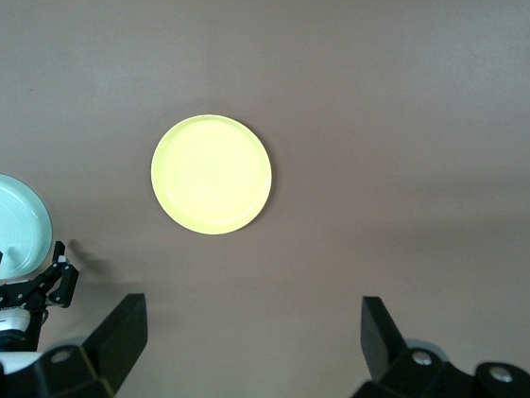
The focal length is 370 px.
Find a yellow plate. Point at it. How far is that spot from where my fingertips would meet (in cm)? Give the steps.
Where the fingertips would meet: pixel (257, 305), depth ≈ 16.4 cm
Yellow plate: pixel (211, 166), depth ≈ 56.1 cm
Ahead = object depth - fingertip depth = 56.1 - 16.4 = 39.7 cm
Right of the fingertips ≈ -9.8 cm
Down from the fingertips ≈ -6.9 cm
Total distance = √(ahead² + right² + down²) = √(39.7² + (-9.8)² + (-6.9)²) = 41.5 cm
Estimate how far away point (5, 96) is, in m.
0.57
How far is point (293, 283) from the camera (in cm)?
58.8
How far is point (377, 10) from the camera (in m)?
0.52
